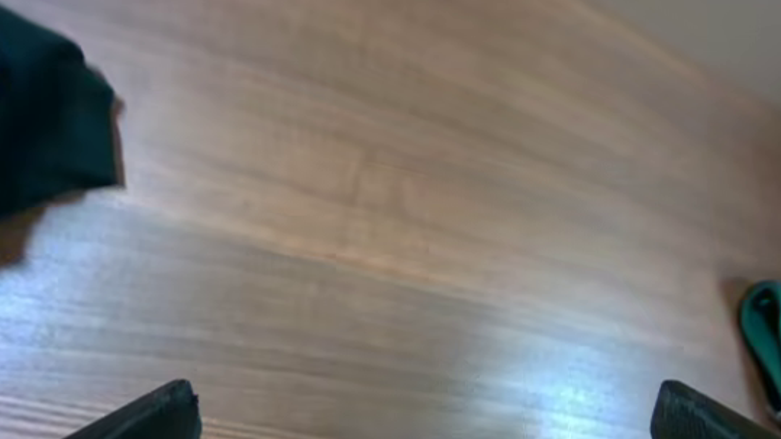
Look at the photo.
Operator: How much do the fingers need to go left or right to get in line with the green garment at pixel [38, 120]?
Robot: left: 22.5 centimeters
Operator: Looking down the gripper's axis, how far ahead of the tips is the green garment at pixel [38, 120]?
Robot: ~19.9 centimeters
